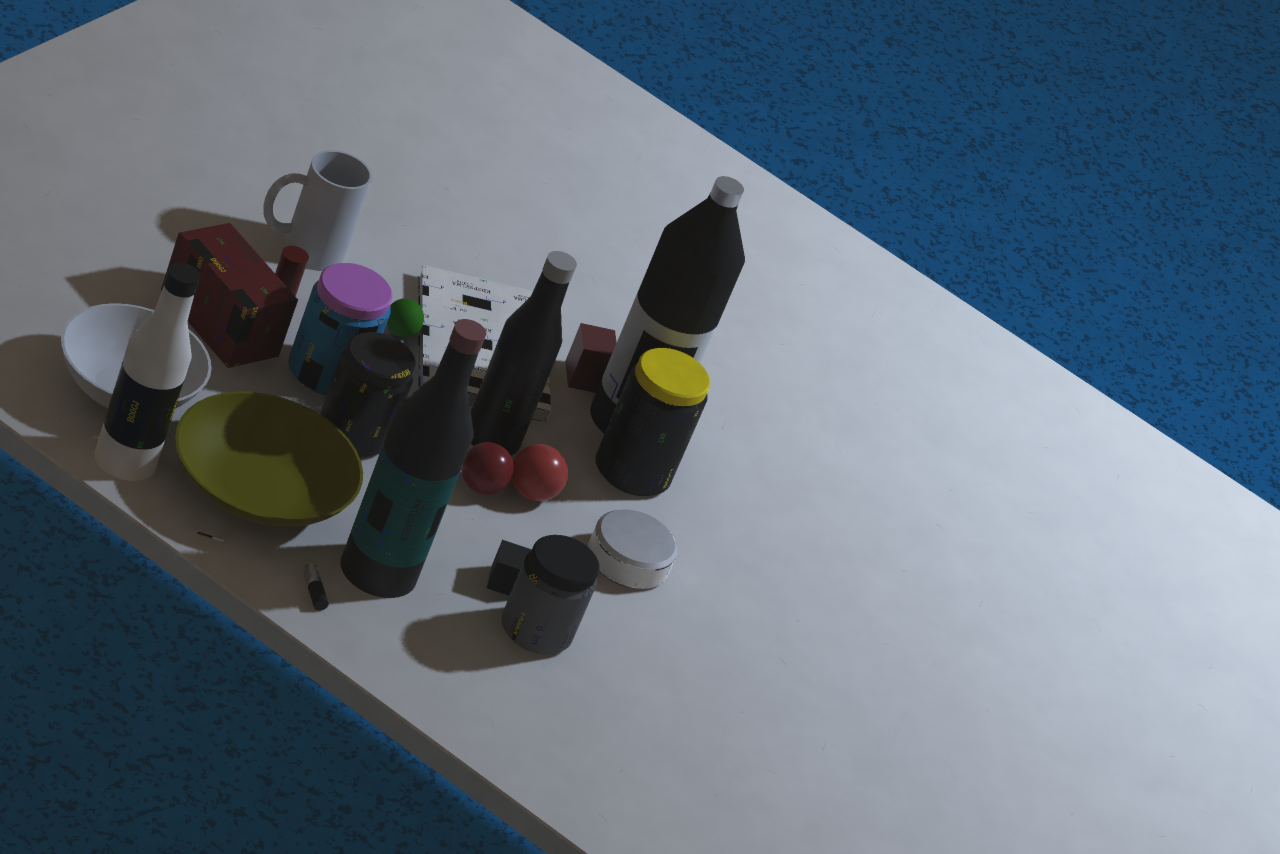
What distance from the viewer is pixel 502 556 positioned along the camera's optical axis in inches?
136.61

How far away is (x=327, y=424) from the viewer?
3.531 metres

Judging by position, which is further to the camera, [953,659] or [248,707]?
[248,707]

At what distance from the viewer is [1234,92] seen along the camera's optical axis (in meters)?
6.621

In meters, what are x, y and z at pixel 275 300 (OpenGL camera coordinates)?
(-0.362, 0.126, -3.592)

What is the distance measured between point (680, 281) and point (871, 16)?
287.8 centimetres

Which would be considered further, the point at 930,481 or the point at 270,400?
the point at 930,481

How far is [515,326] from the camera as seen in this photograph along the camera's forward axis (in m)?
3.563

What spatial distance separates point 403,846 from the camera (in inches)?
174.74

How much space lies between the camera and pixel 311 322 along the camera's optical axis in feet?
11.769

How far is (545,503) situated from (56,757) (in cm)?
101.9

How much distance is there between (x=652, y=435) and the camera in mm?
3614

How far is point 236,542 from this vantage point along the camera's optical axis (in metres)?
3.414

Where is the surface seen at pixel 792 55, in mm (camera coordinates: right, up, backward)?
(261, 637, -6205)

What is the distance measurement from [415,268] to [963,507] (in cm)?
63.4

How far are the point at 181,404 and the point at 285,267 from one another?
255mm

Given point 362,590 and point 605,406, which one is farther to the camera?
point 605,406
